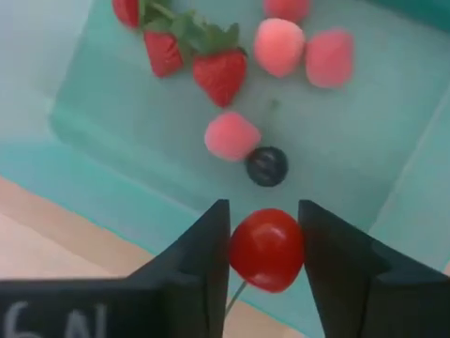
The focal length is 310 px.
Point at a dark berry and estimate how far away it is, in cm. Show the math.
Position in the image: (266, 166)
Opposite edges: (258, 147), (276, 184)
Size in pixels = sqrt((276 - 258)^2 + (184 - 147)^2) = 41 px
Actual size ≈ 2.5 cm
Distance = focal length * actual size / size in pixels = 310 * 2.5 / 41 = 18.9 cm
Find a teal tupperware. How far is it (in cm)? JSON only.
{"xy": [388, 151], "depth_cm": 19.4}
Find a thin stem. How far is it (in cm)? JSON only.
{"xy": [236, 296], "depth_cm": 21.1}
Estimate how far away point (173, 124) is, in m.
0.211
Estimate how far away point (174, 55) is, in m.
0.186
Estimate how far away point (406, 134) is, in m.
0.192
